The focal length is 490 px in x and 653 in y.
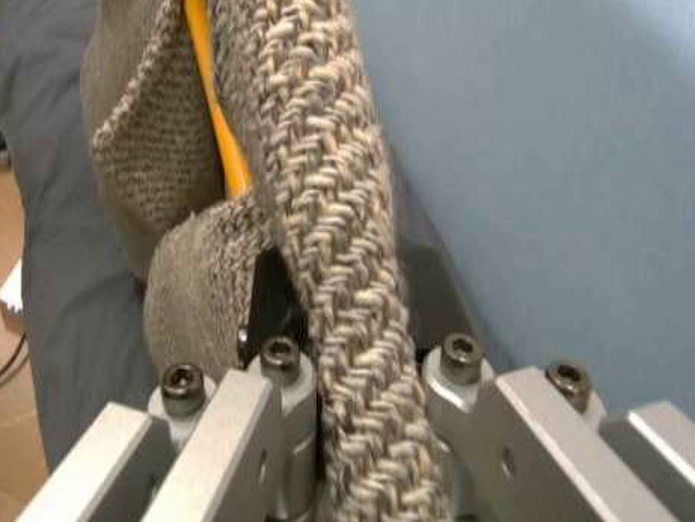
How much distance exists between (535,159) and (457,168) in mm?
139

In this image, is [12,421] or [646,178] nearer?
[646,178]

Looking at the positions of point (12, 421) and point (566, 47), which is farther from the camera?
point (12, 421)

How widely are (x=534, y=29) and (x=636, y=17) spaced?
0.12m

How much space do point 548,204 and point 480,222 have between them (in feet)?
0.38

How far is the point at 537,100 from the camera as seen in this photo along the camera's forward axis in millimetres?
665

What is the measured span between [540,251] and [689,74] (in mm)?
220

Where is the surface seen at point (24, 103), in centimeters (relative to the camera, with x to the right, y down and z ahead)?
(-50.9, -18.6, 71.3)

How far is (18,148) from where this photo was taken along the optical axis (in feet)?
2.23

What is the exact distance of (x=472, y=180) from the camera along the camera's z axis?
30.43 inches

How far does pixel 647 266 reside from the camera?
58.2cm

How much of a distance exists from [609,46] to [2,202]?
4.216 ft

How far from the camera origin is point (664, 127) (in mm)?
560

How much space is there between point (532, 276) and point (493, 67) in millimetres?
226

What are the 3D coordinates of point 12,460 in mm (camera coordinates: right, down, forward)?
(-663, 298, 902)

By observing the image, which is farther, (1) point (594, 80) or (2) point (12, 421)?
(2) point (12, 421)

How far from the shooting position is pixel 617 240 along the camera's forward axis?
606mm

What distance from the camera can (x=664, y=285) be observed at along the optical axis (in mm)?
572

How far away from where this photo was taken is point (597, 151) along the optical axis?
0.61m

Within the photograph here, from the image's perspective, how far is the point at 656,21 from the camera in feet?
1.86

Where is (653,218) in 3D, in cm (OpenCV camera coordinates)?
(33.3, -3.6, 57.4)
